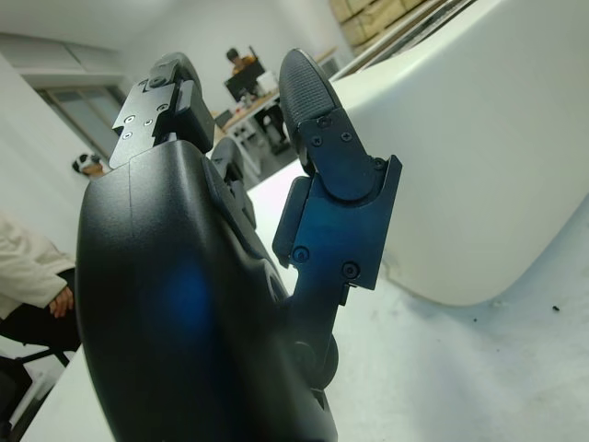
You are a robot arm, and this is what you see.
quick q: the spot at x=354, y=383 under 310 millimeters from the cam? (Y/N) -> Y
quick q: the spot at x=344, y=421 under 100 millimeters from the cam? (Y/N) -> N
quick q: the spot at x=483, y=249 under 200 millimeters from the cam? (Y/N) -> Y
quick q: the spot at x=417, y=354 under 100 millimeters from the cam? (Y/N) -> N
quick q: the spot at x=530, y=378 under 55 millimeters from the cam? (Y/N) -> N
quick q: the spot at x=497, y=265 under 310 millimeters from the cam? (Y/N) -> Y
